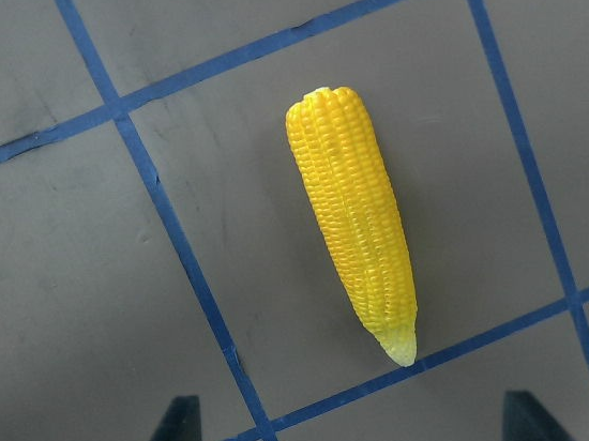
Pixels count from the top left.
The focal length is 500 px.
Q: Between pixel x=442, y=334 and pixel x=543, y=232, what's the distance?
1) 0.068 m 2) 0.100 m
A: 2)
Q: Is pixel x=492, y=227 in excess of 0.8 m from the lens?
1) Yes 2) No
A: 2)
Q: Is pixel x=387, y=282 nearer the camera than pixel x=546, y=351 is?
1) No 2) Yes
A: 2)
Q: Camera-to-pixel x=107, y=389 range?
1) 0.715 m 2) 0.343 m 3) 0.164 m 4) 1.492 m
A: 2)
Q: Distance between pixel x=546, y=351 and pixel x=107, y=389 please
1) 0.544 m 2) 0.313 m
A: 2)
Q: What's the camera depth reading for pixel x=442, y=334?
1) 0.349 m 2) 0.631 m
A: 1)
